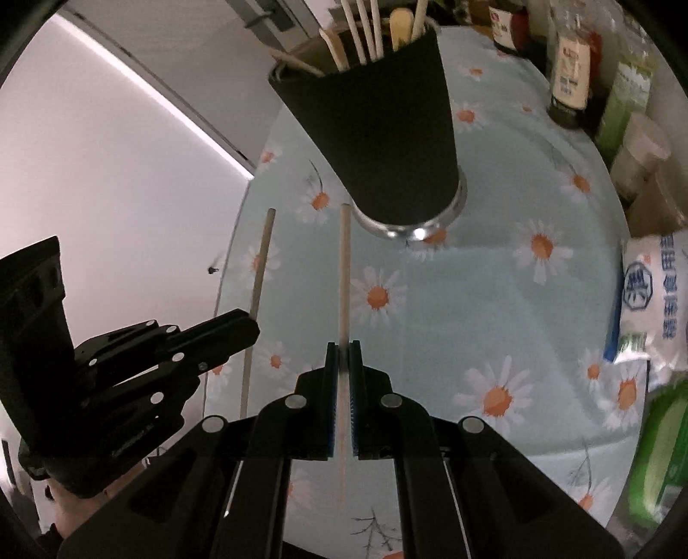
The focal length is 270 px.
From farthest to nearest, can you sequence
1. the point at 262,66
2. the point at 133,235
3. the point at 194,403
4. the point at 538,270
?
the point at 194,403 → the point at 133,235 → the point at 262,66 → the point at 538,270

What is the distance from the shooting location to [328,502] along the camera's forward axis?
182 mm

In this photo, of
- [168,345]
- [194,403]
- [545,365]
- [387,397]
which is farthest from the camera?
[194,403]

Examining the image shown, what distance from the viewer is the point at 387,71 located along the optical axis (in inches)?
3.68

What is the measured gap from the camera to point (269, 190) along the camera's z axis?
33.4 cm

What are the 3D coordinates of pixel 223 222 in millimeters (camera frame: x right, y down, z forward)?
(-769, -410, 1577)

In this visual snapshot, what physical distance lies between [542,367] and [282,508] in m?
0.202

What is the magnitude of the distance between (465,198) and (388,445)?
225mm

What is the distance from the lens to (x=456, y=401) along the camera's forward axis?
0.175m

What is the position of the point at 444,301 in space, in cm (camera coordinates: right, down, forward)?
(8.4, 1.3, 20.3)

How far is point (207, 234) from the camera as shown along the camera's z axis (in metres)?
1.463

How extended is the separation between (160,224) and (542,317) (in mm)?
1538

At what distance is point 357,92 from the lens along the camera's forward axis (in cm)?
10.4

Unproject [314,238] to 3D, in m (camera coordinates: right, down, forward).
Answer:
(-0.028, -0.049, 0.275)

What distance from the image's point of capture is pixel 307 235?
0.921 ft

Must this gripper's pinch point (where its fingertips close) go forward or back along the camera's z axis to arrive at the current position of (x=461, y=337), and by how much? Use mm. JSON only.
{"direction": "forward", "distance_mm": 59}

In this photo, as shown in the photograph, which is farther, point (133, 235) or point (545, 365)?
point (133, 235)

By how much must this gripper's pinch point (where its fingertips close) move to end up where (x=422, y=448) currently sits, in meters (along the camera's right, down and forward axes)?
(0.021, 0.007, -0.071)

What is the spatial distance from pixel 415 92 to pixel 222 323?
164 mm

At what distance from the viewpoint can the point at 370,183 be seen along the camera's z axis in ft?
0.590

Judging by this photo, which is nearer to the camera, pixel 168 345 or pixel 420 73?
pixel 420 73

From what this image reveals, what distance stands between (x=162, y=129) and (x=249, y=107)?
52.4cm

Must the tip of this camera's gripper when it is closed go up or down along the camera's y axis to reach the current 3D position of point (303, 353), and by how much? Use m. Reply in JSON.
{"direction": "down", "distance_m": 0.028}

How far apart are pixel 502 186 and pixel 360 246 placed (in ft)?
0.505

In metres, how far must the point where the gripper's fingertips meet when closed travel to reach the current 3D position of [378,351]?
0.091

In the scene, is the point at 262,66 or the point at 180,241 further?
the point at 180,241

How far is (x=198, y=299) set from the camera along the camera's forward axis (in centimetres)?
142.5
